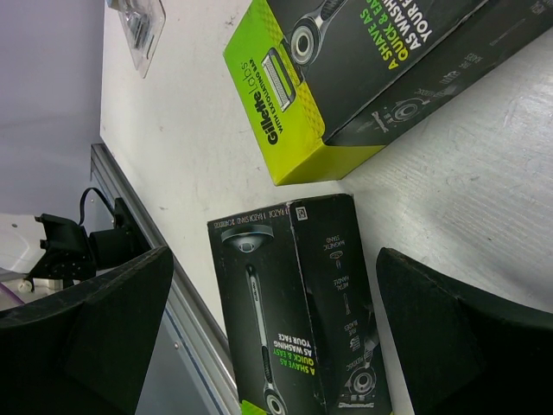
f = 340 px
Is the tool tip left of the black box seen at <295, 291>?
yep

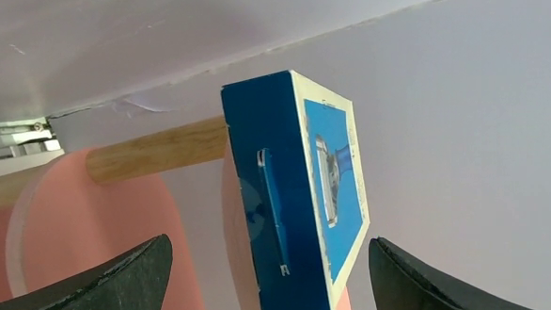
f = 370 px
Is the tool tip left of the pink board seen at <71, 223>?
nope

